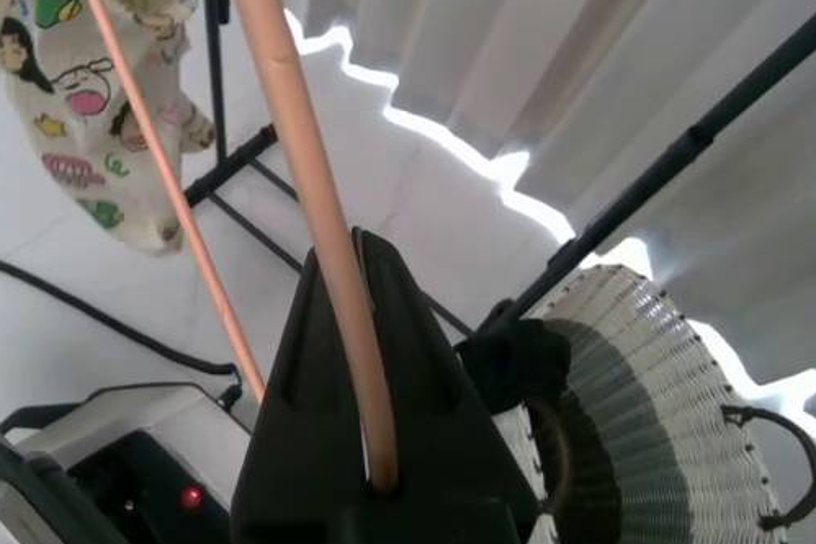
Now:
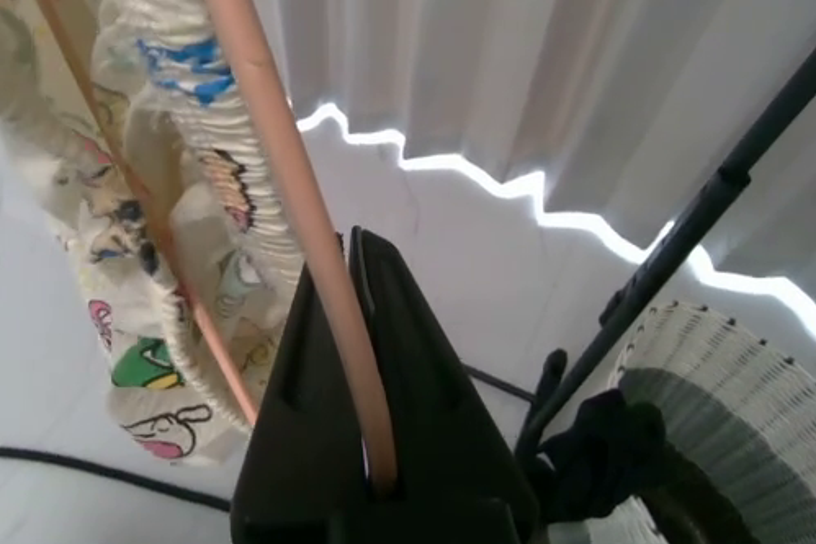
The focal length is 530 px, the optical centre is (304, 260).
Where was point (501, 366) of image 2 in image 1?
[454, 302]
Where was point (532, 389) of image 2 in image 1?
[474, 327]
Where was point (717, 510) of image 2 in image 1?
[595, 460]
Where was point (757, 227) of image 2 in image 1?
[721, 226]
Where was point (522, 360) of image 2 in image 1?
[472, 303]
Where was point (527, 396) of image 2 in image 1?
[468, 332]
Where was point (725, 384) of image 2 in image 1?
[639, 351]
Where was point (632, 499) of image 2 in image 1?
[520, 406]
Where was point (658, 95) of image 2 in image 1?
[674, 71]
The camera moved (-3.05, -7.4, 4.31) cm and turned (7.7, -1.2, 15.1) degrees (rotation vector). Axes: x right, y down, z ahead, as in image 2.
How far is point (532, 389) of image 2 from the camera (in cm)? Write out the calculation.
Match in image 1: (474, 327)
Lens distortion: small
With the camera's turn undone = (474, 327) rotated by (-7.7, 1.2, -15.1) degrees = (511, 351)
Parallax in y = 351 − 389 = -38 px
Pixels from centre = 351 − 260 = 91 px
Depth = (focal length × move down − pixels from centre × move ahead) ÷ parallax = (530 × (-7.4) − 91 × 4.31) ÷ (-38) = (-3922 − 392.21) ÷ (-38) = -4314.21 ÷ (-38) = 113.5 cm
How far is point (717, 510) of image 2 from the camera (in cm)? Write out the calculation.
Match in image 1: (595, 460)
Lens distortion: too large to triangulate
Depth by eye ≈ 84.1 cm
